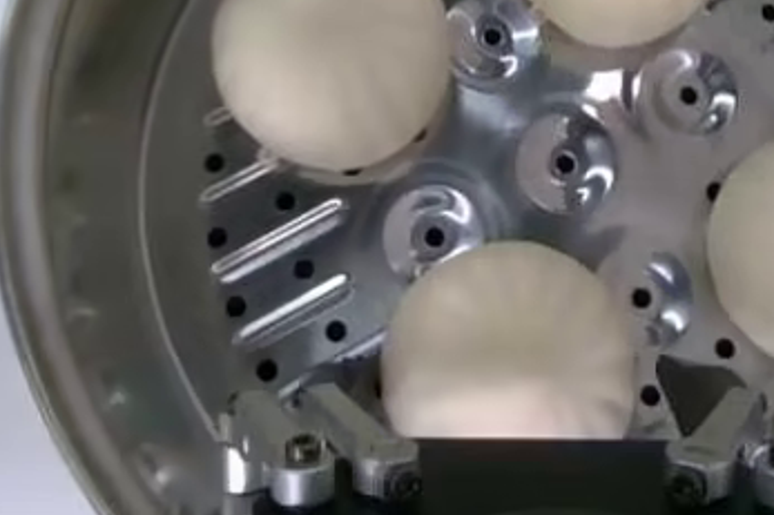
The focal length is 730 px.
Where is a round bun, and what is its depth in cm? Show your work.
Location: (331, 21)
Opposite edges: (215, 55), (447, 42)
Size in pixels = √((447 − 215)² + (55 − 42)²) = 232 px
Real size ≈ 7.1 cm
Distance from the camera = focal length × real size ÷ size in pixels = 730 × 7.1 ÷ 232 = 22.3 cm
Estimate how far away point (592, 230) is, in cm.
25.0
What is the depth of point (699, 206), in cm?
25.3
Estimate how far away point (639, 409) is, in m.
0.238
